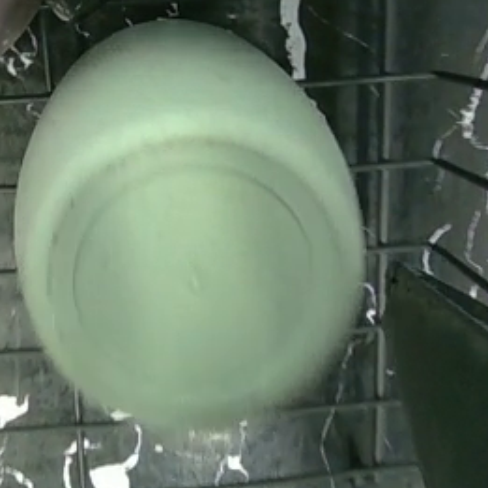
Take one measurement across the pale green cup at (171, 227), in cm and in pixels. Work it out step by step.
Real size ≈ 5.6 cm
Edges: (21, 278), (347, 169)
Size in pixels = √((347 − 21)² + (278 − 169)²) = 344 px
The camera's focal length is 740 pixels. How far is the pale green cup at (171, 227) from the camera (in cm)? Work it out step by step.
Depth = focal length × real size ÷ size in pixels = 740 × 5.6 ÷ 344 = 12.0 cm
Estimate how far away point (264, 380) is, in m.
0.121
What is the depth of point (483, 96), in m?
0.240
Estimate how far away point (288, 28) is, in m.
0.231
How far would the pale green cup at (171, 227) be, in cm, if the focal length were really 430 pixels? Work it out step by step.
Depth = focal length × real size ÷ size in pixels = 430 × 5.6 ÷ 344 = 7.0 cm
